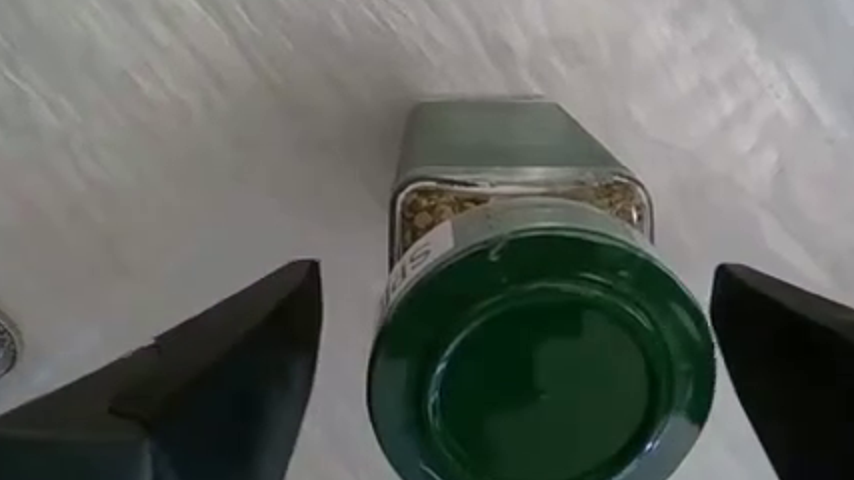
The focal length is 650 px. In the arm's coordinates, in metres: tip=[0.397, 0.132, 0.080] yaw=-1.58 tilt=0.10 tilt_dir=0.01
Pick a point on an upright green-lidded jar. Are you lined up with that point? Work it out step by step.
Upright green-lidded jar: at (533, 317)
Going straight down, the gripper lands at: (519, 286)
Error right in the image ≈ -0.001 m
Error up in the image ≈ 0.009 m, ignoring height (the point only appears below the landing spot because of the viewpoint)
Image right, in the arm's axes = (cos(yaw), sin(yaw)) = (cos(-1.58), sin(-1.58)) = (-0.009, -1.000)
Image up, in the arm's axes = (-sin(yaw), cos(yaw)) = (1.000, -0.009)
Move = error right × image right + error up × image up = -0.001 × (-0.009, -1.000) + 0.009 × (1.000, -0.009) = (0.009, 0.001) m
New position = tip + move = (0.397, 0.132) + (0.009, 0.001) = (0.406, 0.133) m
Length of the move = √(0.009² + 0.001²) = 0.009 m
Lined up (within 0.02 m)? 0.009 < 0.02, so yes
